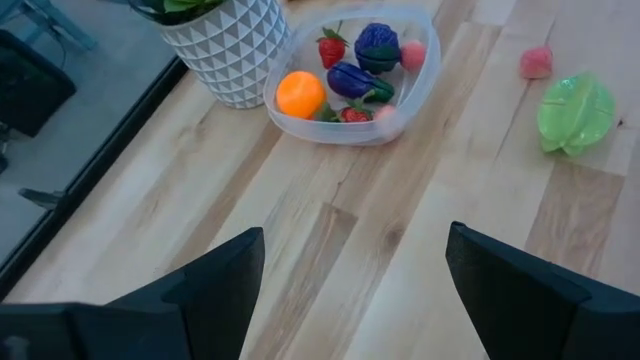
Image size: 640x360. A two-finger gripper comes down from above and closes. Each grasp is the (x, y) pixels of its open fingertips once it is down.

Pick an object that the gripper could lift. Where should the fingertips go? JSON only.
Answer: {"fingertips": [[524, 109], [619, 138]]}

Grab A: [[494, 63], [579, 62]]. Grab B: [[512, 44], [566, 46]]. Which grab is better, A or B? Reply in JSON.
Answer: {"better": "A", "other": "misses"}

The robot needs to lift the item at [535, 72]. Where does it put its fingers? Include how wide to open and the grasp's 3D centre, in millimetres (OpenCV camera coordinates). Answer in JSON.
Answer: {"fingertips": [[508, 65], [563, 68]], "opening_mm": 47, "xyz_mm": [206, -113, 312]}

